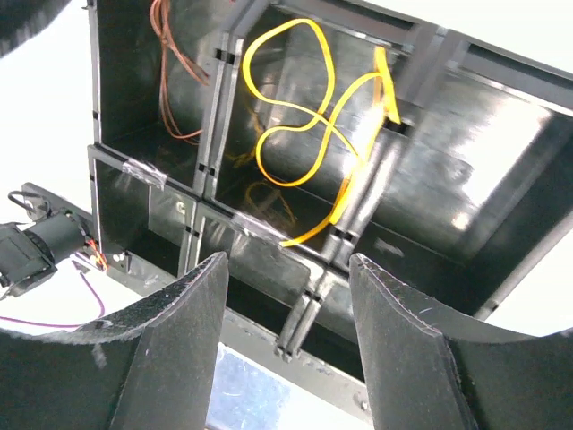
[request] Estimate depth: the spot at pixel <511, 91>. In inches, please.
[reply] 8.4
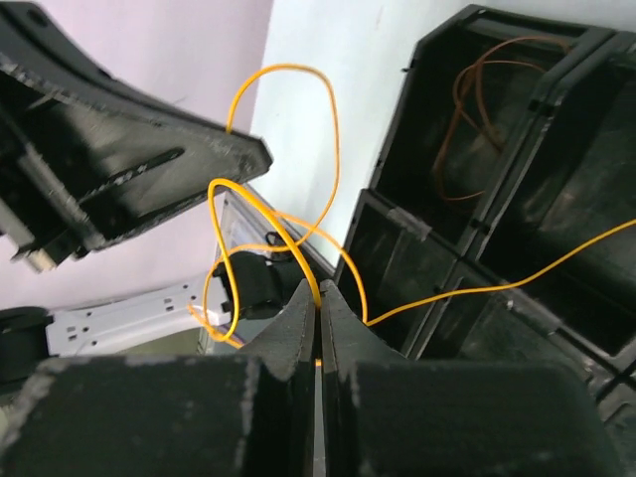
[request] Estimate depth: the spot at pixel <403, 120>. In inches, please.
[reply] 13.6
